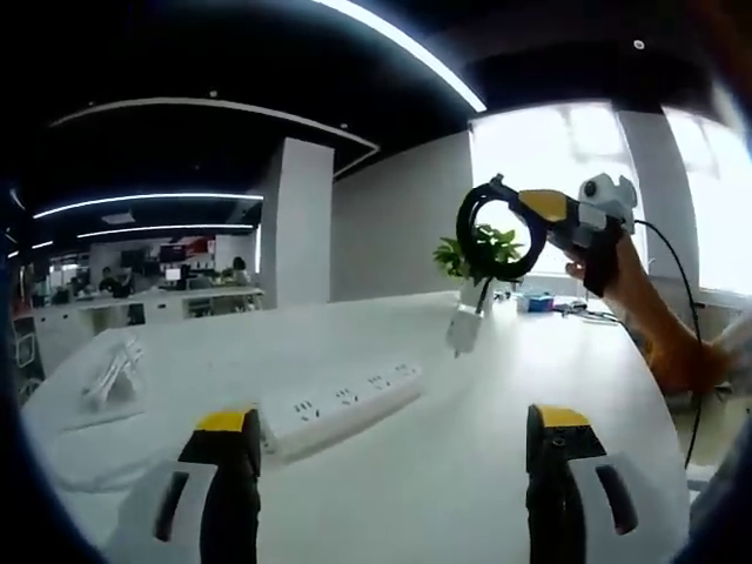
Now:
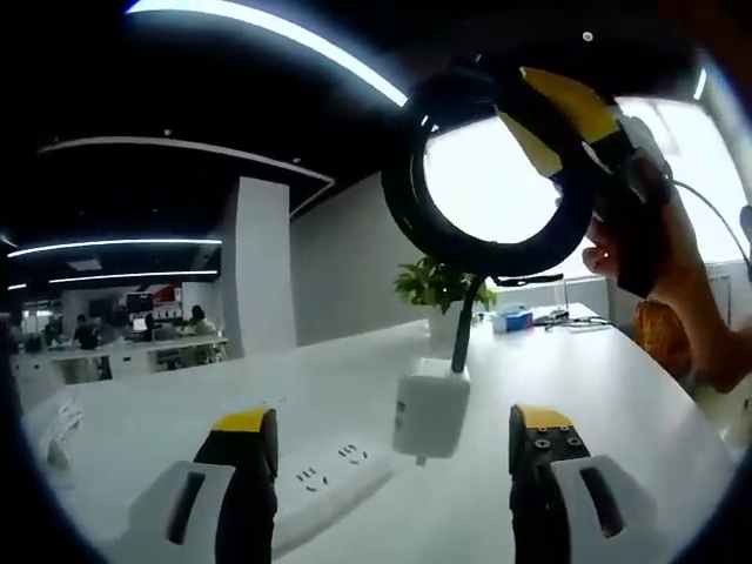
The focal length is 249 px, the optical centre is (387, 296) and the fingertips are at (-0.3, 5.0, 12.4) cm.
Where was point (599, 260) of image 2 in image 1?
[575, 271]
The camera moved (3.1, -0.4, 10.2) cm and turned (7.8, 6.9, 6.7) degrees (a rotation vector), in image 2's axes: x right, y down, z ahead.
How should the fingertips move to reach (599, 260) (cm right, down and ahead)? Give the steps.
In image 1: (575, 271)
Lens distortion: too large to triangulate
Depth by eye ≈ 14.1 cm
Right of the camera ≈ 16.7 cm
Down from the camera ≈ -2.8 cm
Offset = (right, down, depth) - fingertips = (16.7, -2.8, 14.1) - (-0.3, 5.0, 12.4) = (17.0, -7.8, 1.7) cm
Would the fingertips close on that exact spot? no
